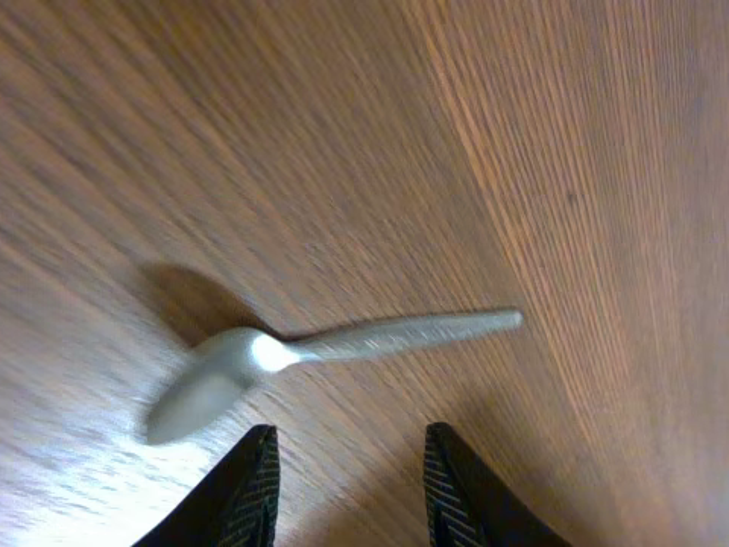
(1) From the camera, how far is the spot at pixel (181,175) in centimetres?
Solution: 11.5 centimetres
(2) Which one is farther, camera-wise: the spot at pixel (532,411) or the spot at pixel (545,289)?
Solution: the spot at pixel (532,411)
(3) the depth at the spot at pixel (574,231) in centimetres?
Solution: 17.6 centimetres
